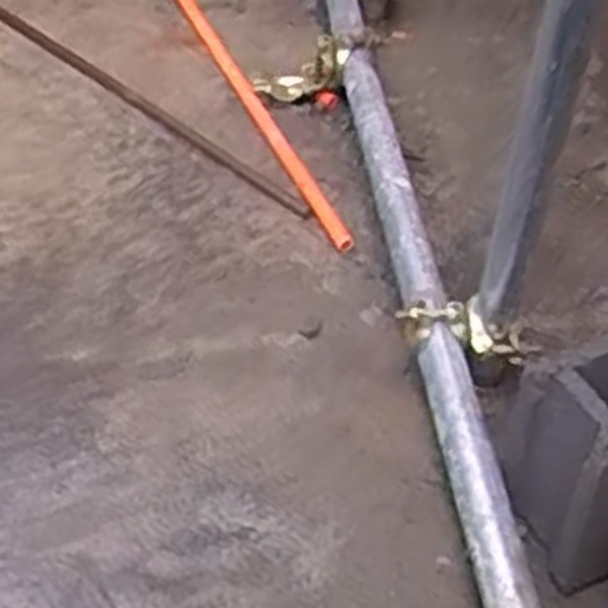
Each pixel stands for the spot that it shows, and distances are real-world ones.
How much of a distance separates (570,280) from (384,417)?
33.7 centimetres

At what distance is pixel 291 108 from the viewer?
1.483 metres

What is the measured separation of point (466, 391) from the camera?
1.013m

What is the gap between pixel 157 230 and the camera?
129.3 cm

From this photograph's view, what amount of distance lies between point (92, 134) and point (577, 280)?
0.682 metres

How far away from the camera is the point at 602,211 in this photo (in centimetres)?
139.7

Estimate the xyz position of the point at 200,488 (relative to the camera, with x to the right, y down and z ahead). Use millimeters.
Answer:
(-103, 185, 1025)

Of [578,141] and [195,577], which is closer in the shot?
[195,577]

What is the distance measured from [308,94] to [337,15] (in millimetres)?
148

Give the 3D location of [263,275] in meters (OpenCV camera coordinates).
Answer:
(-0.049, -0.034, 1.253)

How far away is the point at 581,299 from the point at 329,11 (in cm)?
62.7

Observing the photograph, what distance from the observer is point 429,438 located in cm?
106.6

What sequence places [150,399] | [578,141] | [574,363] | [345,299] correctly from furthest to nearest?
1. [578,141]
2. [345,299]
3. [150,399]
4. [574,363]

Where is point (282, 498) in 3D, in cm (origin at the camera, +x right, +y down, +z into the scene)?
(-2.2, 19.4, 102.0)

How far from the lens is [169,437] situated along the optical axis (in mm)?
1067

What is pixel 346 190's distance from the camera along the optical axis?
1380 millimetres

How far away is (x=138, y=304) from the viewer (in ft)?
3.935

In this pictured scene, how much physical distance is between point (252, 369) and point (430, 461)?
23.0cm

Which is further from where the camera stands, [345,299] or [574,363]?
[345,299]

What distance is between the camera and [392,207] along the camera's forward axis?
1.227 m

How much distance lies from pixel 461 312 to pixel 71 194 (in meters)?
0.554

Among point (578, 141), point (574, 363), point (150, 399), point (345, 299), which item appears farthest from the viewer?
point (578, 141)

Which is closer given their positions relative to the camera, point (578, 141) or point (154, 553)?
point (154, 553)
